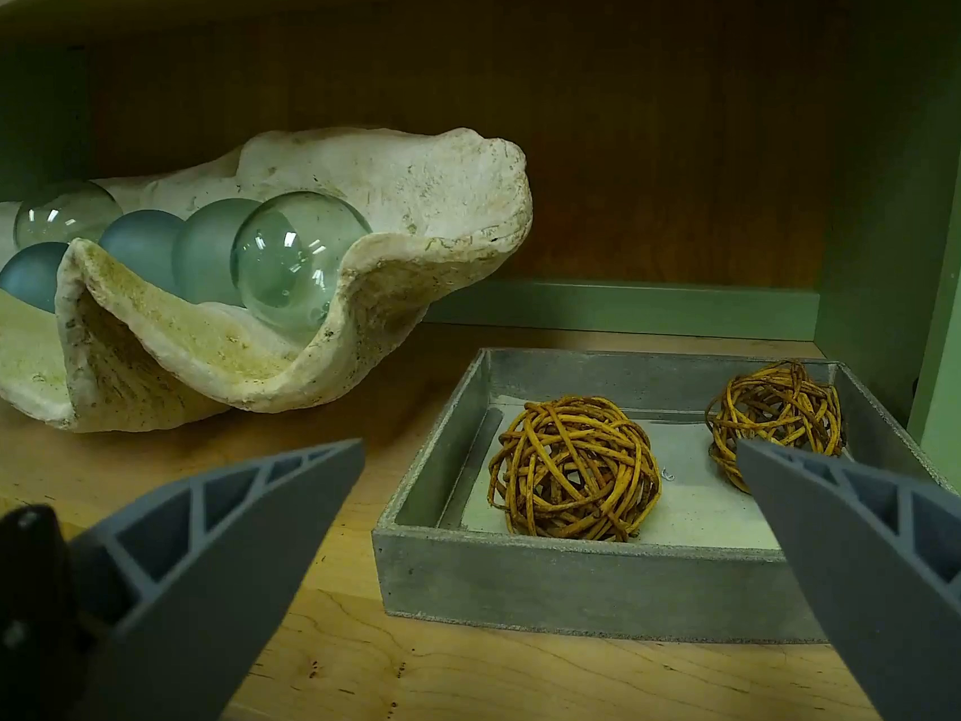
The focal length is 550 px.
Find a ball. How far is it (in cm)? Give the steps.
Pixel: (291, 248)
Endpoints: (259, 318), (323, 194)
Size in the image = √((323 − 259)² + (318 − 194)²) = 140 px
Physical size ≈ 9.2 cm
Depth = focal length × physical size / size in the image = 550 × 9.2 / 140 = 36.1 cm
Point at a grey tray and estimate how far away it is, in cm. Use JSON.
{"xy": [707, 575], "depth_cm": 21.3}
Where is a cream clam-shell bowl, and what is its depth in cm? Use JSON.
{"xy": [130, 357], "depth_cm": 28.6}
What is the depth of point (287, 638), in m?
0.228
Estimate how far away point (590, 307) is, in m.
0.581
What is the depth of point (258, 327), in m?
0.350
